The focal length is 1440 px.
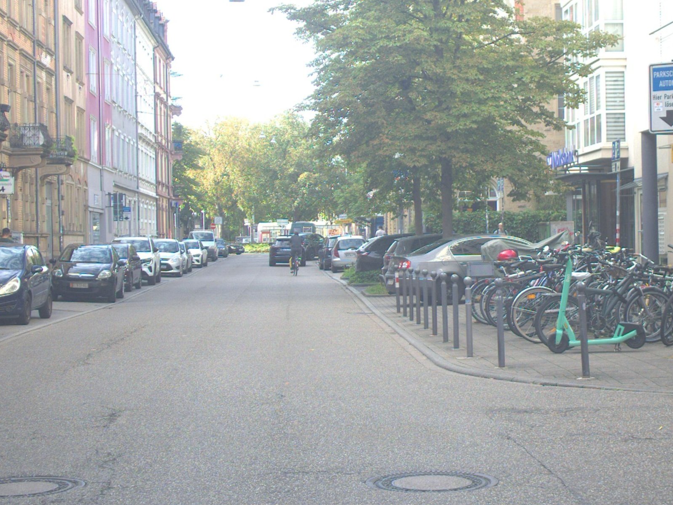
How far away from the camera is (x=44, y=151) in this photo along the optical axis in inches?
1923

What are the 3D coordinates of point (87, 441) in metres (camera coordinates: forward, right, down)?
(10.70, -1.84, 1.39)

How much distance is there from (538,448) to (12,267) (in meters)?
17.6

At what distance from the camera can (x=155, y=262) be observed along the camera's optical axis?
48203mm

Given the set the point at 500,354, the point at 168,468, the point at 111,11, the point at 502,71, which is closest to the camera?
the point at 168,468

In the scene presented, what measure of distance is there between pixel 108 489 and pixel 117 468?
833 mm

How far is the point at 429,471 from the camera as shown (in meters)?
8.93

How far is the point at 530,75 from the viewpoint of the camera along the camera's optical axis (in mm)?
34358

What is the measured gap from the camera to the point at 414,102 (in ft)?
117

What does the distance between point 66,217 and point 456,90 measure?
90.2ft

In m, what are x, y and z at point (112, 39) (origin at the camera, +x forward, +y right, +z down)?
(72.56, -11.24, -10.60)

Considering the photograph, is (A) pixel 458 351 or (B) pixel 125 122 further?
(B) pixel 125 122

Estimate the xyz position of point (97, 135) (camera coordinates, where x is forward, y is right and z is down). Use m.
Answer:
(66.98, -11.07, -5.37)

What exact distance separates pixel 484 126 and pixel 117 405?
76.3 ft

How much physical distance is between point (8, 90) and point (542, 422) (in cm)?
3777

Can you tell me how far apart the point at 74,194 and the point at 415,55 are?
28825 mm

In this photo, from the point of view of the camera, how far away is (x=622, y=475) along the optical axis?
342 inches

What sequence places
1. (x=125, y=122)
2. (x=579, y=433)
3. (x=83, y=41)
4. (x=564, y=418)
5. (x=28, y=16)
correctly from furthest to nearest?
(x=125, y=122)
(x=83, y=41)
(x=28, y=16)
(x=564, y=418)
(x=579, y=433)

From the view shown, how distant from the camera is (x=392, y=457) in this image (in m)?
9.57

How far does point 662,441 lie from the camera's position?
10067mm

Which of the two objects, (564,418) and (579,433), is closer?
(579,433)

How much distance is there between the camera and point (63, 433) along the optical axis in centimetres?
1129
